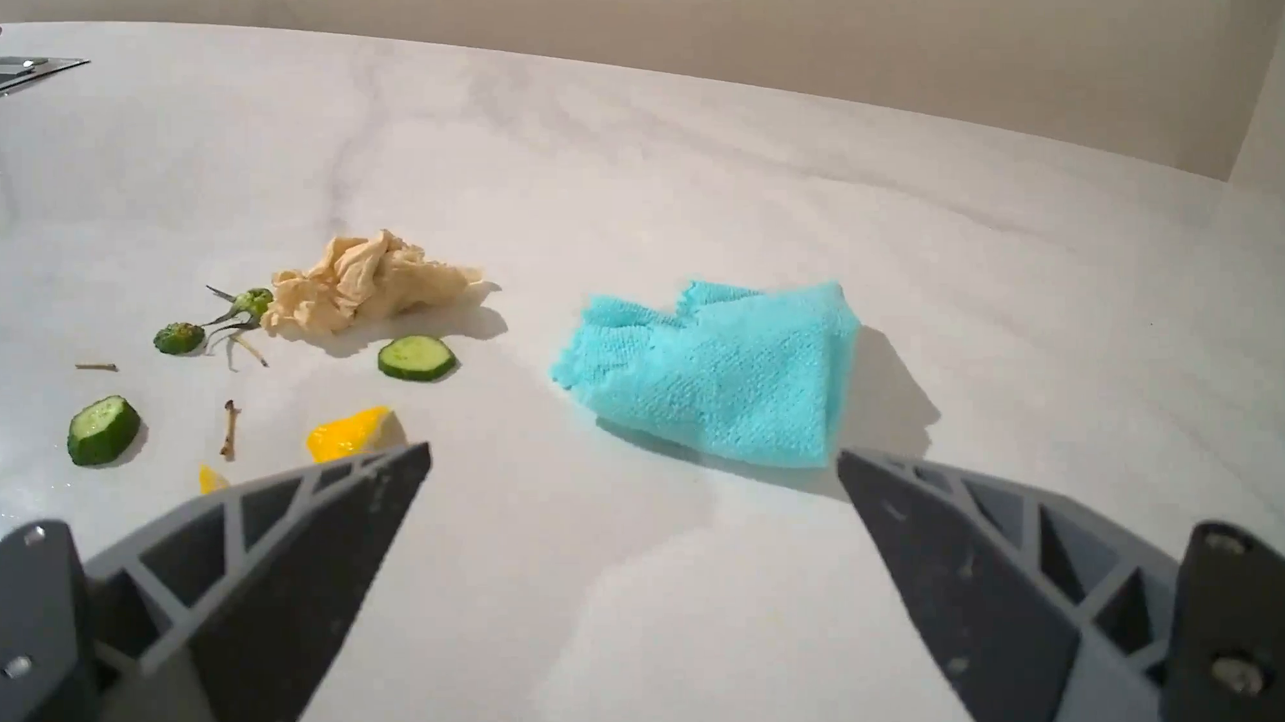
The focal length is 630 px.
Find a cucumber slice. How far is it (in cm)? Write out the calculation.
Position in the image: (414, 355)
Edge pixels: (378, 358), (455, 358)
Apparent size = 455 - 378 = 77 px
True size ≈ 3.1 cm
Distance = focal length · true size / apparent size = 630 · 3.1 / 77 = 25.4 cm
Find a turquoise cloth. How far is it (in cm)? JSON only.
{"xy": [741, 373], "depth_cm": 22.8}
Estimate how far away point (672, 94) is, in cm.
71.6
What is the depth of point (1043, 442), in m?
0.249
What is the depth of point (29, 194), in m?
0.357
